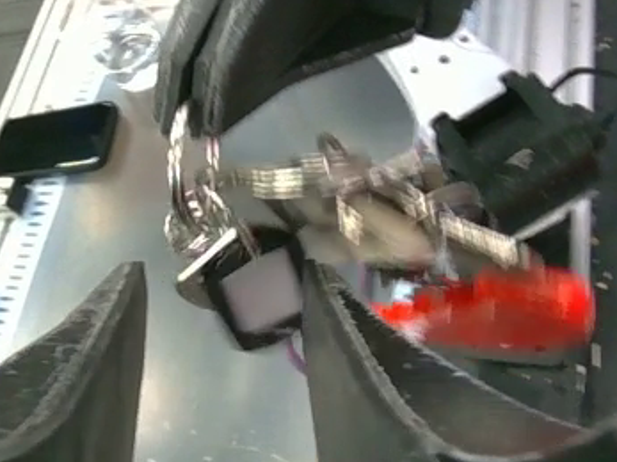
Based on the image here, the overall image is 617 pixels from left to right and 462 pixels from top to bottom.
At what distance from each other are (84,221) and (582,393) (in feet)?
1.441

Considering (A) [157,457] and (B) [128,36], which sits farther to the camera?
(B) [128,36]

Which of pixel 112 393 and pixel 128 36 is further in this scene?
pixel 128 36

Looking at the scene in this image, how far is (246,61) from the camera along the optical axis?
0.124m

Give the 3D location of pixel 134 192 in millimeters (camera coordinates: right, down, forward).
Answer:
(-161, -35, 691)

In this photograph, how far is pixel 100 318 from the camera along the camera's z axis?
11.2 centimetres

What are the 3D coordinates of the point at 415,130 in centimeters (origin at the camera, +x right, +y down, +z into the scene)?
(8.4, -8.2, 62.8)

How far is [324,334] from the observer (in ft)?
0.390

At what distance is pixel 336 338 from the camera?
4.30 inches

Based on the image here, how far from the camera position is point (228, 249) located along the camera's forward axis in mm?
127

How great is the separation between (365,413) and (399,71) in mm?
391

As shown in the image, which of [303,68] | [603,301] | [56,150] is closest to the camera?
[303,68]

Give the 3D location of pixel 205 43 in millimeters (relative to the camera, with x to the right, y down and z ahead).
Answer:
(-17, -30, 121)

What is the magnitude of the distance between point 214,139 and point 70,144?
64.4 centimetres

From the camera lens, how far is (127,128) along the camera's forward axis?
730 mm

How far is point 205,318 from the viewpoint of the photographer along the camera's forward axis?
0.610 metres

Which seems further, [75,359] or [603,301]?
[603,301]

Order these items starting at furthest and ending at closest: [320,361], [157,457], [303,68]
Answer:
[157,457] → [303,68] → [320,361]

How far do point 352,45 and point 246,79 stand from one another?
0.143 feet

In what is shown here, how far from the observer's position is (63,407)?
8.1cm

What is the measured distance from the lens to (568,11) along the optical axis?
2.063ft

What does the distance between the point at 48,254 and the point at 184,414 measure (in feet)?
0.719

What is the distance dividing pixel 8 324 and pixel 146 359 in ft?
0.503
